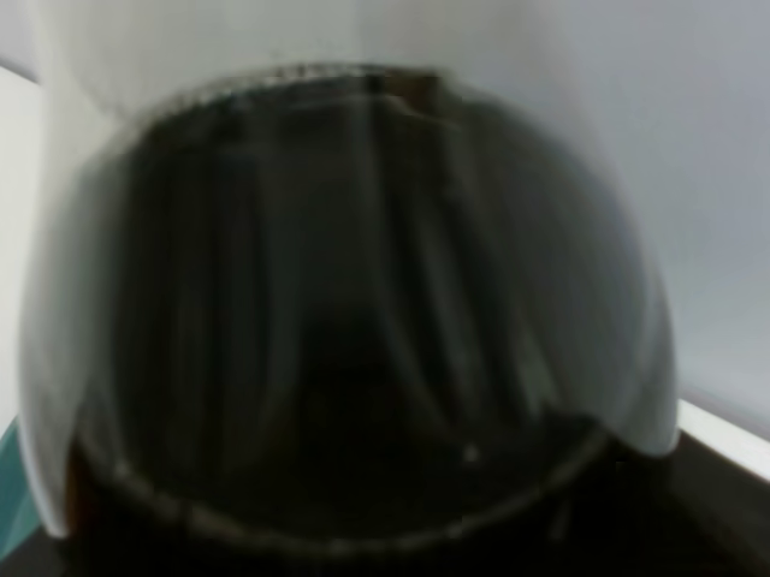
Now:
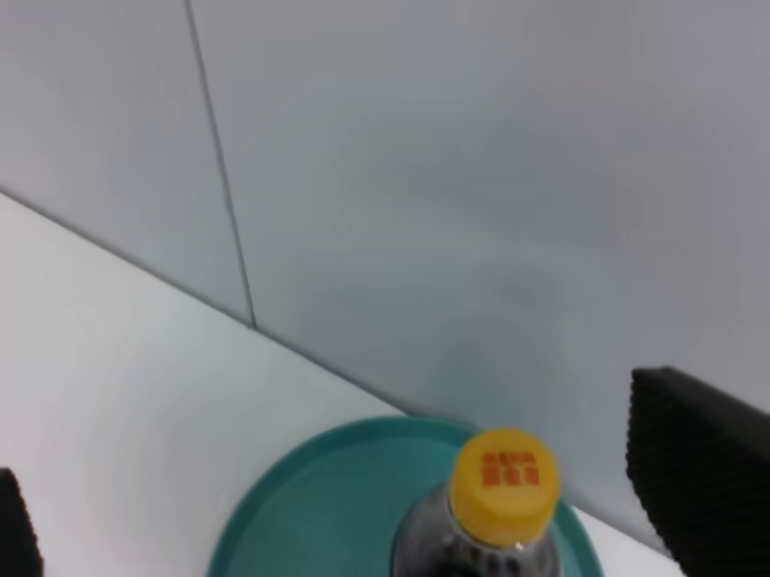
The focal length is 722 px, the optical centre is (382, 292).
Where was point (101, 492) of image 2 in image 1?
out of view
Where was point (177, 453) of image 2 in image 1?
out of view
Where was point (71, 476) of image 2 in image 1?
out of view
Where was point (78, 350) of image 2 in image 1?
out of view
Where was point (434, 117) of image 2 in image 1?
out of view
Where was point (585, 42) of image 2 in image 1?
out of view
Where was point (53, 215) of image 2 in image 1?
out of view
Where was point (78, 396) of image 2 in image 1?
out of view
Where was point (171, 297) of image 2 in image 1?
out of view
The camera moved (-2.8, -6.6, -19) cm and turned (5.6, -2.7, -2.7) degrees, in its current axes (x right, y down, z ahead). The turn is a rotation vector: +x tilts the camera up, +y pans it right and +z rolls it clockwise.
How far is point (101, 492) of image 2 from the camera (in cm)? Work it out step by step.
In image 1: out of view, so can't triangulate
Depth ≈ 39.9 cm
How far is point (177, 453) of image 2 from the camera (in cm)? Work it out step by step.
In image 1: out of view, so can't triangulate
Depth ≈ 41.6 cm
